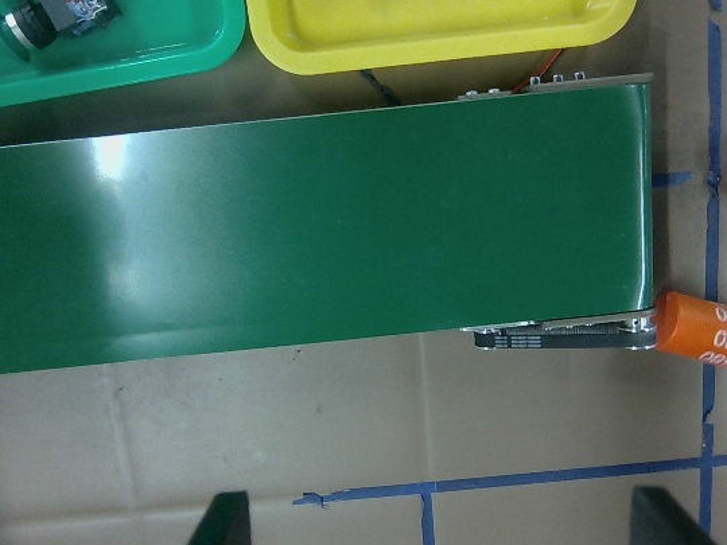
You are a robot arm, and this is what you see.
The alignment correction needed for the green tray at [179, 27] in the gripper's frame is 0.164 metres left and 0.209 metres up.
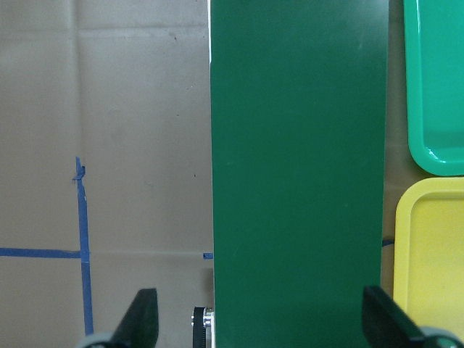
The alignment correction needed for the green tray at [433, 22] in the gripper's frame is 0.189 metres right and 0.195 metres up.
